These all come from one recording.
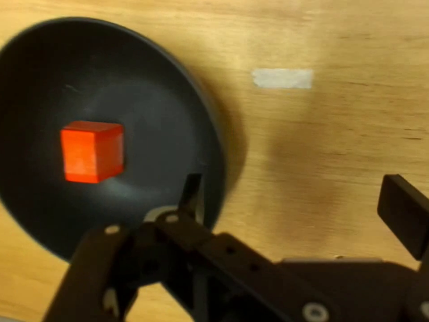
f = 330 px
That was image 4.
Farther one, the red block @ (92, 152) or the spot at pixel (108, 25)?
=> red block @ (92, 152)
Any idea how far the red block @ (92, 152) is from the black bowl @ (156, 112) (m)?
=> 0.056
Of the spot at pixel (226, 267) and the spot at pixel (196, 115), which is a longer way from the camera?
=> spot at pixel (196, 115)
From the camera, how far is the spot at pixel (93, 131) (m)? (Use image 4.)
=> 0.247
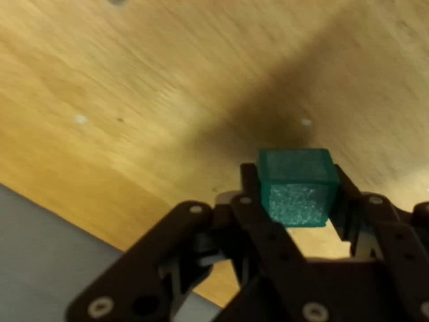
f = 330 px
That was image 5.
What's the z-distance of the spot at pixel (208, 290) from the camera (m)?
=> 0.262
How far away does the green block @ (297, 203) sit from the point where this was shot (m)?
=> 0.146
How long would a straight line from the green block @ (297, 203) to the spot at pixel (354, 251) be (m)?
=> 0.031
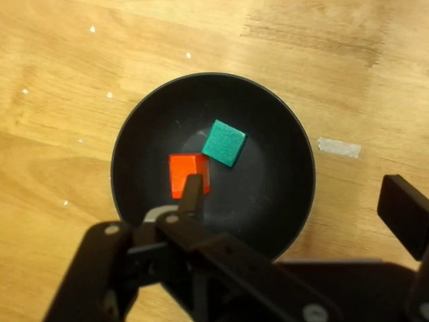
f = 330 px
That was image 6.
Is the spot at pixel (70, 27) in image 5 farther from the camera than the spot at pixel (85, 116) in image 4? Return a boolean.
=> False
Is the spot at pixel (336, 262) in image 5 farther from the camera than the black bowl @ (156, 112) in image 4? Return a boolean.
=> False
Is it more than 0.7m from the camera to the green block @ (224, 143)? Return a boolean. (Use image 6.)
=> False
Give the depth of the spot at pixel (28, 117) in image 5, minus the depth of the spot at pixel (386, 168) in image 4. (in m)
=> -0.034
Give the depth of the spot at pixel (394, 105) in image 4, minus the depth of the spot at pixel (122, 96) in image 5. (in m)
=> 0.038
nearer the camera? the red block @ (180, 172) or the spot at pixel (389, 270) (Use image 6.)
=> spot at pixel (389, 270)
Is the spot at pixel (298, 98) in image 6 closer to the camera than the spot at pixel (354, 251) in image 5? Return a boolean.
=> False
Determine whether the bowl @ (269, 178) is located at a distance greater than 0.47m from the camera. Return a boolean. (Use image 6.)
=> False
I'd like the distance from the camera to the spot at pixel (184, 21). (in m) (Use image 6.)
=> 0.344
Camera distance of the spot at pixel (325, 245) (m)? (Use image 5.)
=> 0.213
